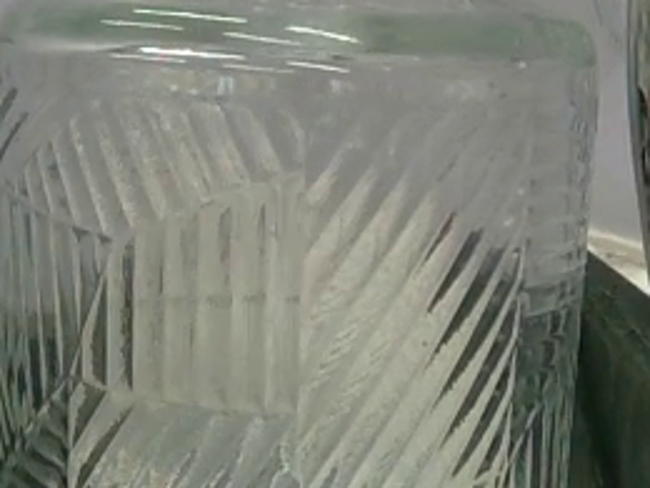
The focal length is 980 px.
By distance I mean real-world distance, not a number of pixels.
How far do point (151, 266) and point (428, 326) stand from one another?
0.99 inches

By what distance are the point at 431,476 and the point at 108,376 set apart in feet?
0.10

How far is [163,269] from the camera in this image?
8.5cm

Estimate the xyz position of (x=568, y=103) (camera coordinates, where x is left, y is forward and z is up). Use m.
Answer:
(-0.023, 0.093, 0.013)

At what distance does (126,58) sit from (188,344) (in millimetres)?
25

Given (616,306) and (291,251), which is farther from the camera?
(616,306)

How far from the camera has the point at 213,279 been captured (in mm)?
85

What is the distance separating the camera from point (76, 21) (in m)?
0.09

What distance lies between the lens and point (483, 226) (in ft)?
0.29

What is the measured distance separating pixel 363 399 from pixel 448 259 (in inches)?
0.57

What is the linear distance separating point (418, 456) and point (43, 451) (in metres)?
0.04

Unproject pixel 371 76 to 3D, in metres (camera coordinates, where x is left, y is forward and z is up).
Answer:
(-0.004, 0.082, 0.014)

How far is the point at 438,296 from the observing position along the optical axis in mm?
89

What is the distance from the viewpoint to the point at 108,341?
0.09 metres

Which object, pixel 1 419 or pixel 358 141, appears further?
pixel 1 419

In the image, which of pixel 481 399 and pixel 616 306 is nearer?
pixel 481 399

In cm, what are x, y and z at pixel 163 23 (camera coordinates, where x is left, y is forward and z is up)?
(1.4, 8.4, 1.9)

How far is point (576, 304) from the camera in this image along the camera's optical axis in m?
0.11

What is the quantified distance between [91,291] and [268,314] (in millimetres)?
16

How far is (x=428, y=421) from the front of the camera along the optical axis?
0.09 meters

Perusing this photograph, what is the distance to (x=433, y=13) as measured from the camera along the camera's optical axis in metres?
0.09
